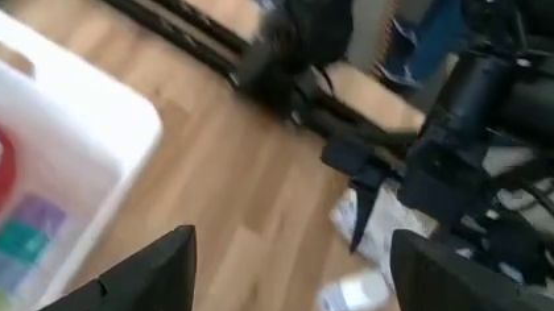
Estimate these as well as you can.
- How far from the camera would you say the point at (333, 194) is?
- 63.5 cm or so.
- Distance of the point at (102, 257) from the lens?
- The camera is 44.8 cm from the point at (102, 257).
- Camera-to-point at (540, 21) range?
- The point at (540, 21) sits about 32.0 cm away.
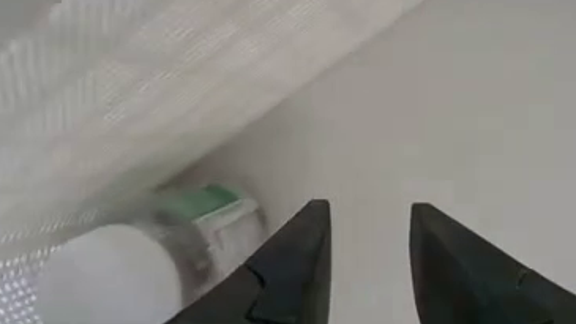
- How far from the camera would you say the point at (333, 255) is?
- 28.4 cm or so.
- Distance of the point at (482, 65) from the lens?
- The camera is 24.7 cm from the point at (482, 65).
- Camera-to-point at (515, 296) range?
- The point at (515, 296) sits about 6.5 cm away.
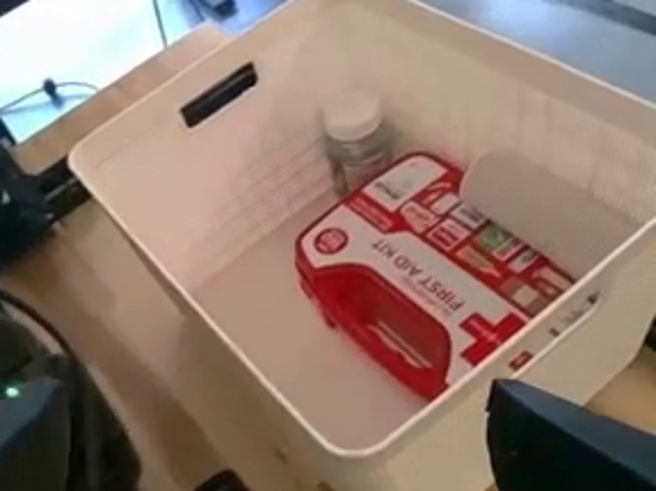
- How far from the camera would you say the point at (289, 21) is?
- 66.3 cm or so.
- Distance of the point at (33, 30) from the lens?
- The camera is 296.4 cm from the point at (33, 30).
- Camera-to-point at (273, 208) range?
- The point at (273, 208) sits about 76.7 cm away.
